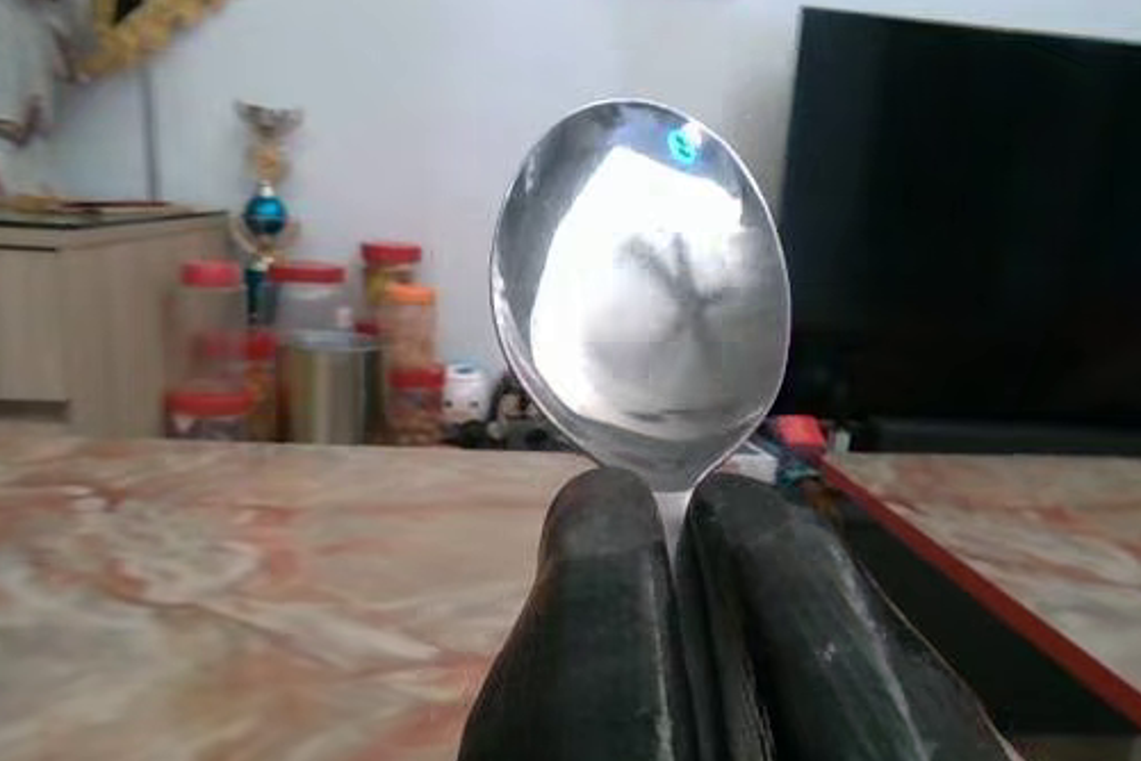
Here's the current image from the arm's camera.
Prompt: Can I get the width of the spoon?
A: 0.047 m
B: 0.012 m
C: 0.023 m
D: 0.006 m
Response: A

